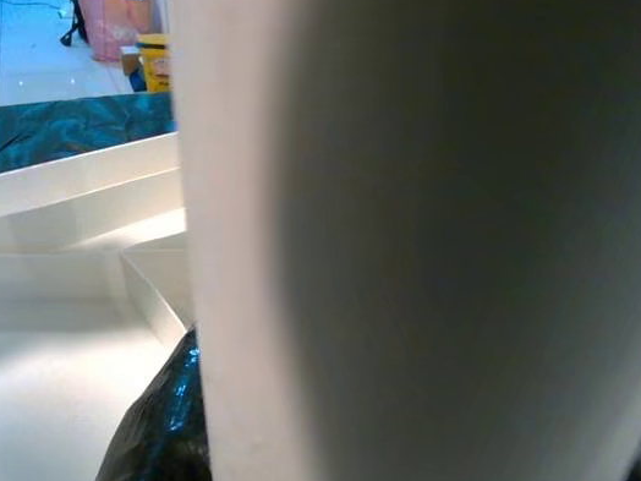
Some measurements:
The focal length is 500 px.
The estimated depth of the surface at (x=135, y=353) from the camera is 0.239 m.
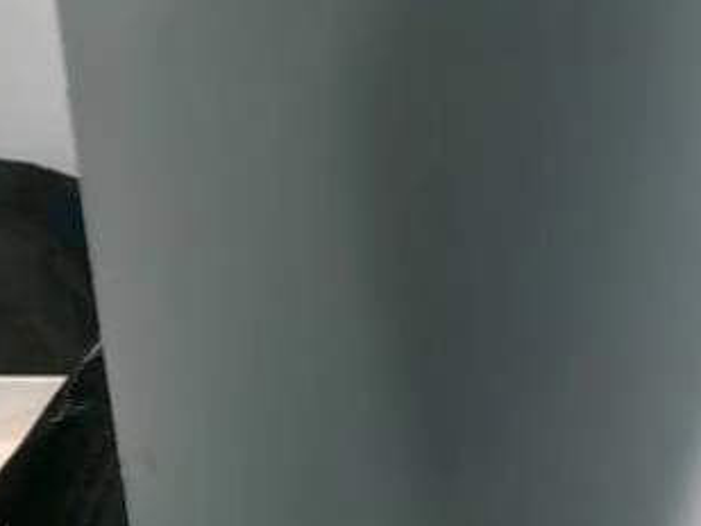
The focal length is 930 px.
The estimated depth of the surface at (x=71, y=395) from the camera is 0.073 m.
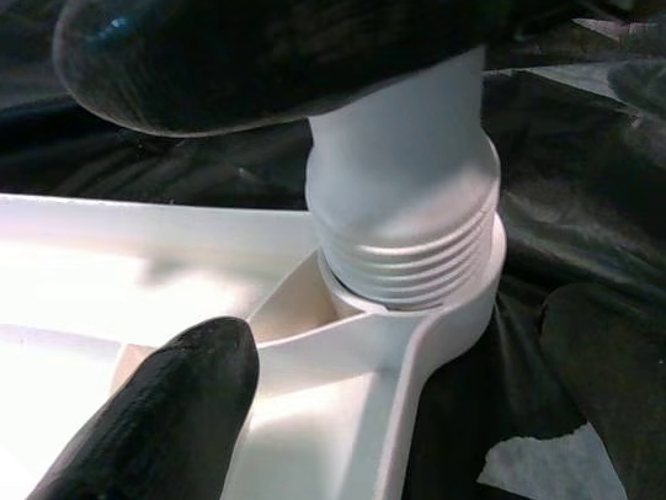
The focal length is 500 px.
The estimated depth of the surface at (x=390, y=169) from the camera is 0.100 m.
